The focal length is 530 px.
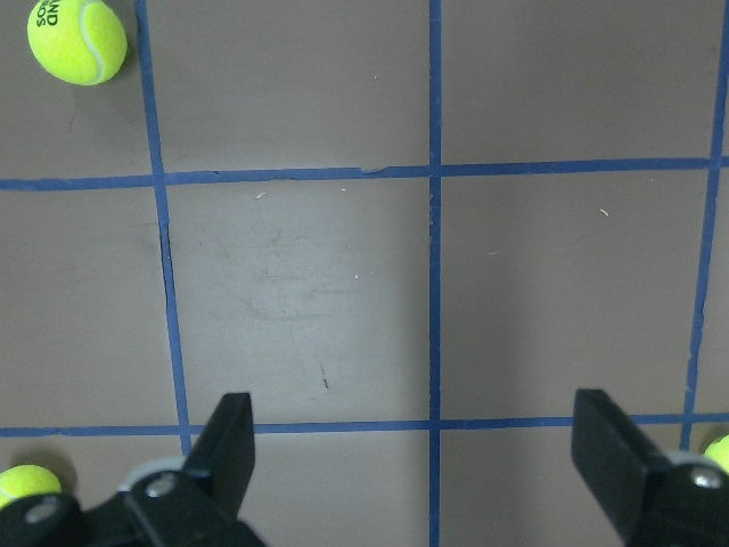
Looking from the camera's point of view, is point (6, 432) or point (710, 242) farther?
point (6, 432)

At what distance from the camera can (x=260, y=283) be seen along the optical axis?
18.87 inches

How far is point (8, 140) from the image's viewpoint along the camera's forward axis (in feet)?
1.489

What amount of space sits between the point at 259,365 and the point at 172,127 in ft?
0.734

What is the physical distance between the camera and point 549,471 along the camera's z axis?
51.7 cm

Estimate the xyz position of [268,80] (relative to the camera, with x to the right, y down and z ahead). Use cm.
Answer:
(-8.8, -15.9, 44.3)

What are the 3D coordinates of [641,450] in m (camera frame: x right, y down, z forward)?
(0.056, 0.037, 0.110)

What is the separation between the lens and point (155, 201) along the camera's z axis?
1.523ft

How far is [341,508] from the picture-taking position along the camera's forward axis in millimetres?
527

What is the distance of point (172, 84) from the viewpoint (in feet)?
1.457

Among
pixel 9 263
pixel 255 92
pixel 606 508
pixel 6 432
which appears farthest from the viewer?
pixel 6 432

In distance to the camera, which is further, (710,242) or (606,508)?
(710,242)

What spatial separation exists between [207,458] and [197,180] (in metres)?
0.387

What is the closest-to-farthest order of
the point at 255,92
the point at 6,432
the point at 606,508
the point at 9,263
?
the point at 606,508 → the point at 255,92 → the point at 9,263 → the point at 6,432

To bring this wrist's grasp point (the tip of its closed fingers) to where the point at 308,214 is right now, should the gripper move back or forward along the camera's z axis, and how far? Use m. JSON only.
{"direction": "forward", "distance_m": 0.307}

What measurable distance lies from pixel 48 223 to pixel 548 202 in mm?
439

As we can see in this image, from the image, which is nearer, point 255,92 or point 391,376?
point 255,92

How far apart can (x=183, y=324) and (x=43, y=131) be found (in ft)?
0.663

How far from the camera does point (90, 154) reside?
45.6 cm

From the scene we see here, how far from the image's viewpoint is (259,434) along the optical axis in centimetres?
51.1

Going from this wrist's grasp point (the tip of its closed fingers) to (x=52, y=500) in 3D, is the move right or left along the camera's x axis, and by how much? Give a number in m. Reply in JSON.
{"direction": "left", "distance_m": 0.069}

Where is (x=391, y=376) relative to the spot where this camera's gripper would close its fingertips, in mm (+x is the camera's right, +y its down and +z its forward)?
(5, 60, 338)

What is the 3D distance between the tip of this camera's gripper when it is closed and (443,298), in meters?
0.327

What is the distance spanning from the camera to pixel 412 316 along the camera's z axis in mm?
485

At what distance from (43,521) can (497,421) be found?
18.20 inches

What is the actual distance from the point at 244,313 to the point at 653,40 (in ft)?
1.372

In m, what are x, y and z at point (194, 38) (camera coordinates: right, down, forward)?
(-0.147, -0.191, 0.436)
